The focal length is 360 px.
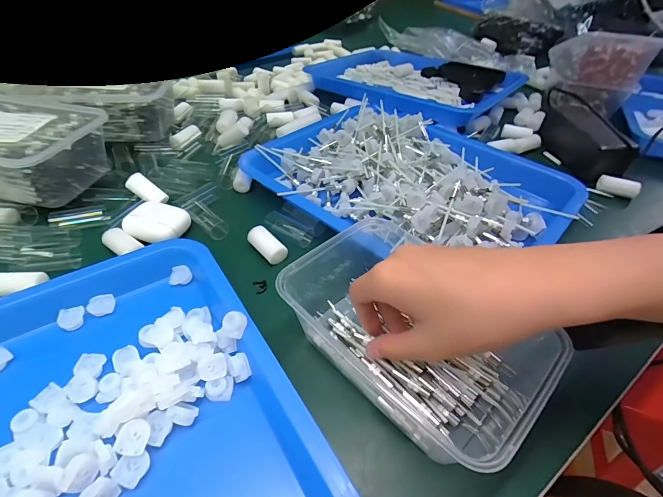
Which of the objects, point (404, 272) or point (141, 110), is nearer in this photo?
point (404, 272)

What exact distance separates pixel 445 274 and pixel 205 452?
0.18 metres

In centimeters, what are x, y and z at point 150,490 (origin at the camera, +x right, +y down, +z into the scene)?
(-10.4, 13.9, 20.5)

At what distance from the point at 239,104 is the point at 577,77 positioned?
0.54 m

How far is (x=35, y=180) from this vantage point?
0.34m

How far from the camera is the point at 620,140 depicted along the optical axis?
44.1 centimetres

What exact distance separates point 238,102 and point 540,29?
74.8 centimetres

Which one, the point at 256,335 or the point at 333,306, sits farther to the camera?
the point at 333,306

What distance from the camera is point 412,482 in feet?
0.71

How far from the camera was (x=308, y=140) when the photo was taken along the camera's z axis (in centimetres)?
47.6

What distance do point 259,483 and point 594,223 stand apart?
41.9 centimetres

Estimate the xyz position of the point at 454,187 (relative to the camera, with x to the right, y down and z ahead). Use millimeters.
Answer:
(118, -58, 342)

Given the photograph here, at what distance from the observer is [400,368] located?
0.25 meters

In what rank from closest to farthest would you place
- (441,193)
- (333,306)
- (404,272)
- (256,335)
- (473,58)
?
(404,272) → (256,335) → (333,306) → (441,193) → (473,58)

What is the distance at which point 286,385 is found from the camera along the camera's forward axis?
227 millimetres

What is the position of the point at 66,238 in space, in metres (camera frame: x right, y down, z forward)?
(-0.262, -0.010, 0.354)

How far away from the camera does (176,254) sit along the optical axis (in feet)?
1.03

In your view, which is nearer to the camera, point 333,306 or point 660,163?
point 333,306

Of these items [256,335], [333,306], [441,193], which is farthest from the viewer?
[441,193]

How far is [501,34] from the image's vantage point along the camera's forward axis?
34.22 inches

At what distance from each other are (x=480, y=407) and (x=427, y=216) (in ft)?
0.53

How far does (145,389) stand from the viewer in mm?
225

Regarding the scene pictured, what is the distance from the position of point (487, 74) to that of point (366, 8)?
567mm
